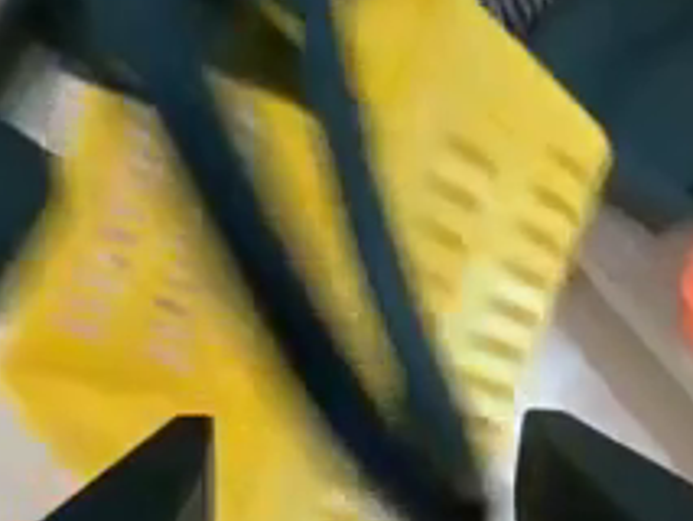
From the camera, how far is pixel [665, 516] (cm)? 8.2
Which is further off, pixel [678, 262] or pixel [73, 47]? pixel [678, 262]
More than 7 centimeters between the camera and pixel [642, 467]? yes
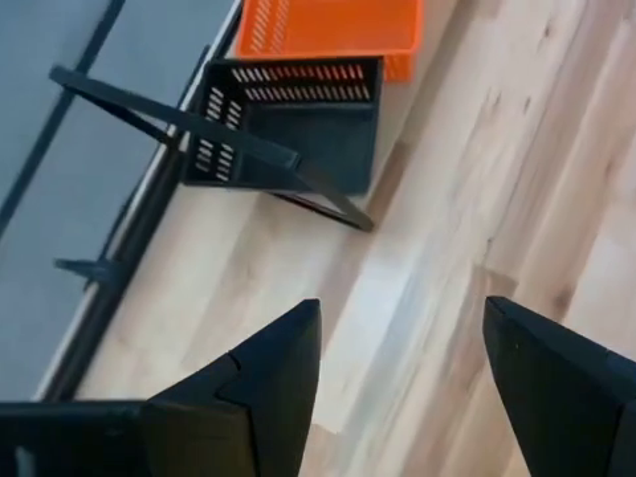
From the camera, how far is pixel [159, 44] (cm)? 172.1
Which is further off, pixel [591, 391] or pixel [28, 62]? pixel [28, 62]
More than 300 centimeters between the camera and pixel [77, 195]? no
